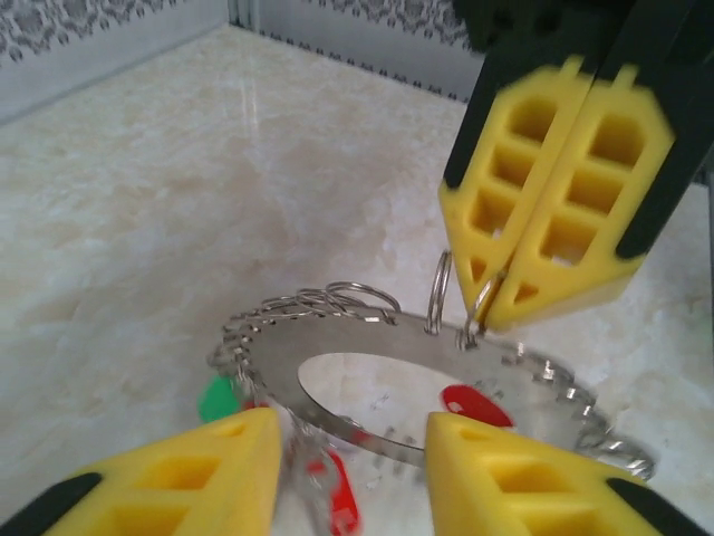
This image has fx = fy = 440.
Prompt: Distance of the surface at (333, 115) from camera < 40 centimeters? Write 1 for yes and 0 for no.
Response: 0

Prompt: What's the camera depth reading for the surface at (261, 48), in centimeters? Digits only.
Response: 64.4

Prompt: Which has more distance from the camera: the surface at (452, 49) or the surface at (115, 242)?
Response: surface at (452, 49)

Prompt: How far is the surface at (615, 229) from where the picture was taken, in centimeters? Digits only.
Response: 9.5

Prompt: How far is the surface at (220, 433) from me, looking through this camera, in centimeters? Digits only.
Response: 7.9

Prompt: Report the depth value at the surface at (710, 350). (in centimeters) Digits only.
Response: 35.1

